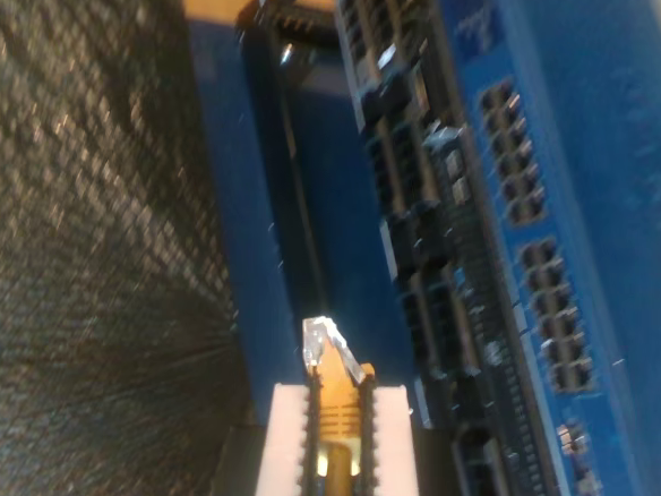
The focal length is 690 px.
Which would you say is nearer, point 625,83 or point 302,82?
point 625,83

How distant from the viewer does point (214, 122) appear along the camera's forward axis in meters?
0.574

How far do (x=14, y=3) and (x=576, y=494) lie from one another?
0.447m

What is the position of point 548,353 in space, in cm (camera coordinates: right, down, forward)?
(12.5, 6.1, 39.3)

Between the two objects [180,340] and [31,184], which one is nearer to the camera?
[31,184]

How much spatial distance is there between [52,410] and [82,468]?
3.8 centimetres

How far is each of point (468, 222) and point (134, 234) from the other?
0.720ft

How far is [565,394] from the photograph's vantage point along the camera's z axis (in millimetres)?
387

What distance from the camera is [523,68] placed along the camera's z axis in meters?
0.398

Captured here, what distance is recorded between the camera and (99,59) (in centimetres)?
47.2

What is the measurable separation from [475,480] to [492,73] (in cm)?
24.6

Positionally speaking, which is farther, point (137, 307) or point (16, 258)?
point (137, 307)

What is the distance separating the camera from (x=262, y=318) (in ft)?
1.827

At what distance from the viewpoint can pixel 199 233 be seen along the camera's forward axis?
0.498 metres

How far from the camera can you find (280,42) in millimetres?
599

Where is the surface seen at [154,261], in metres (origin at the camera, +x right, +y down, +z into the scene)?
(-0.119, 0.009, 0.470)

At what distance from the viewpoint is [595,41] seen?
17.92 inches

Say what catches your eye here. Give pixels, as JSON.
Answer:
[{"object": "cable", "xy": [337, 481]}]
